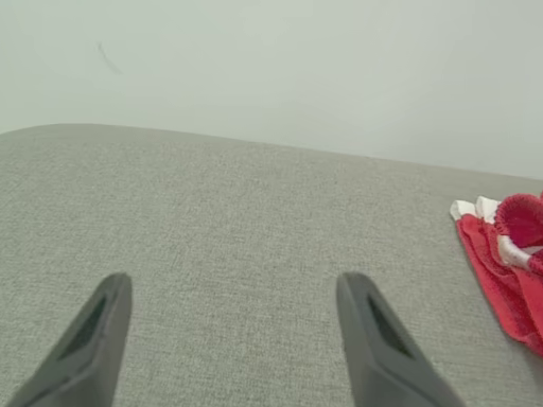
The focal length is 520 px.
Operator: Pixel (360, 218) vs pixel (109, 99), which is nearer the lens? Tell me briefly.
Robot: pixel (360, 218)
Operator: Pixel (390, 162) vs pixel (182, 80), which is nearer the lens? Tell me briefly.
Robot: pixel (390, 162)
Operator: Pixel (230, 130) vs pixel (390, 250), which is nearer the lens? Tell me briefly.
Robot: pixel (390, 250)
